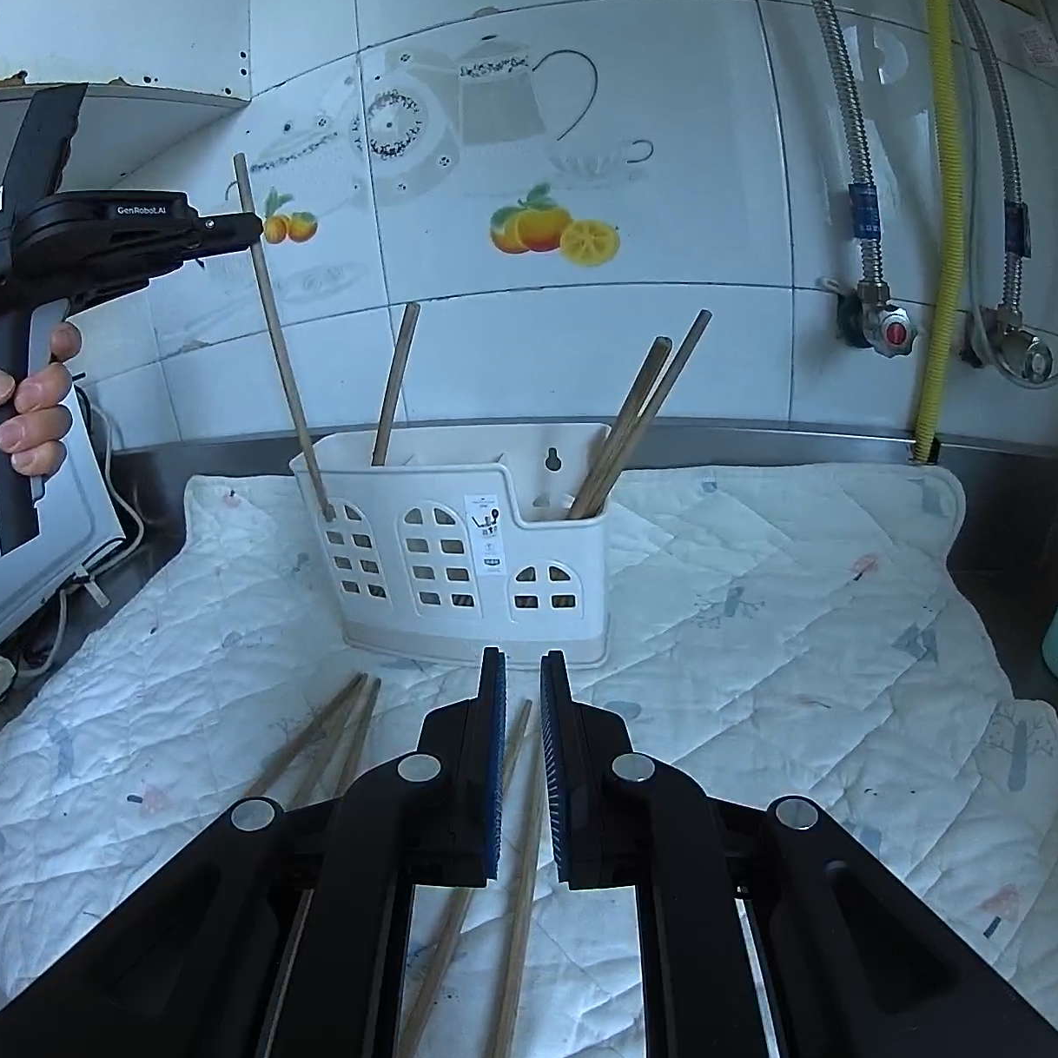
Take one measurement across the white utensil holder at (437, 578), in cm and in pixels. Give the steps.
Physical size ≈ 15.4 cm
Opposite edges: (449, 426), (449, 660)
Apparent size = 660 - 426 = 234 px
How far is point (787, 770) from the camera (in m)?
0.24
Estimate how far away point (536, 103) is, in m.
0.31
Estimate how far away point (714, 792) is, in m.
0.24
